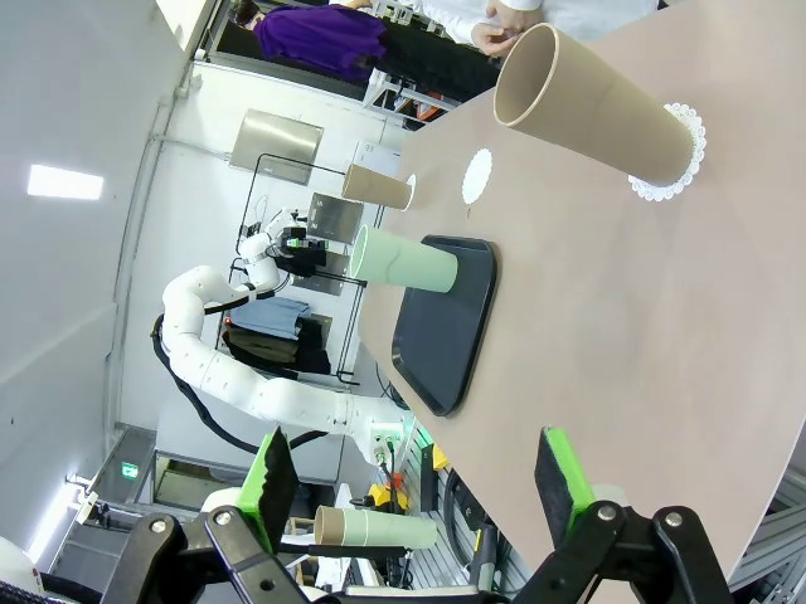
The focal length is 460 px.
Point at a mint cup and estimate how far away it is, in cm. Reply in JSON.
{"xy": [391, 258], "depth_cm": 67.3}
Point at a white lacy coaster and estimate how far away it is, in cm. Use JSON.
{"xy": [650, 191], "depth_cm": 36.0}
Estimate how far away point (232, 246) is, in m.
4.160
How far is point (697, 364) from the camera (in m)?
0.287
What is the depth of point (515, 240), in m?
0.572
